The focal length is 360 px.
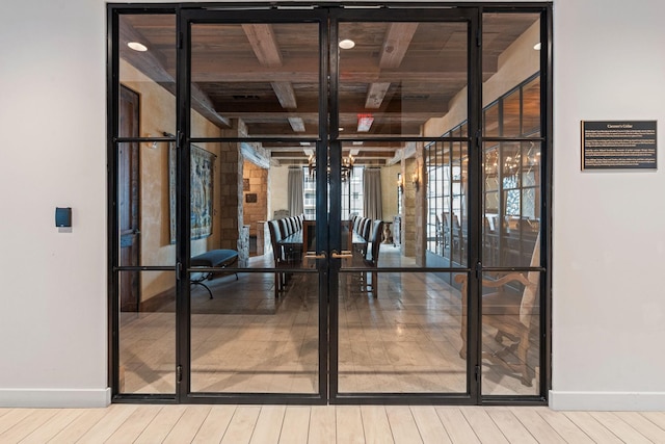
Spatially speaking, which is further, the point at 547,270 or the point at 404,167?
the point at 404,167

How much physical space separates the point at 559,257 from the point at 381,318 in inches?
70.3

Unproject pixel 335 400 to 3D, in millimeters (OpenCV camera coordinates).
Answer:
(16, 1069, 2127)

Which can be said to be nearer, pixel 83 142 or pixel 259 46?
pixel 83 142

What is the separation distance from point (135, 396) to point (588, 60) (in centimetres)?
332

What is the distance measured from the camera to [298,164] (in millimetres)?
2281

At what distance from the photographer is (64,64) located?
6.81 feet

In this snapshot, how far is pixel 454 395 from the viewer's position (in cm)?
213

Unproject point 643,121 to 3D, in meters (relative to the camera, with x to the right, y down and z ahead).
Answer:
(1.78, -0.58, 2.04)

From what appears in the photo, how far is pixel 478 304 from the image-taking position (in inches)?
83.0

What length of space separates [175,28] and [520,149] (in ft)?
8.41

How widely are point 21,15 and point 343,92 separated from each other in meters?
1.97

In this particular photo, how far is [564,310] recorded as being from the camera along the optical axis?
6.77 ft

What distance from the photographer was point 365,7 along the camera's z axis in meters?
2.11

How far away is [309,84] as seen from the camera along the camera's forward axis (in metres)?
2.42

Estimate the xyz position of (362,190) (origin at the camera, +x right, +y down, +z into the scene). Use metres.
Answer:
(0.21, -0.22, 2.54)

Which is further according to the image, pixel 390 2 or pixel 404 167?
pixel 404 167

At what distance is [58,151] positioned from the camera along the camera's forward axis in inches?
81.7

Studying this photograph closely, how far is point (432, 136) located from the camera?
2.43m

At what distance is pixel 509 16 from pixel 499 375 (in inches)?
91.7

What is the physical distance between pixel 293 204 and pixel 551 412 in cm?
200
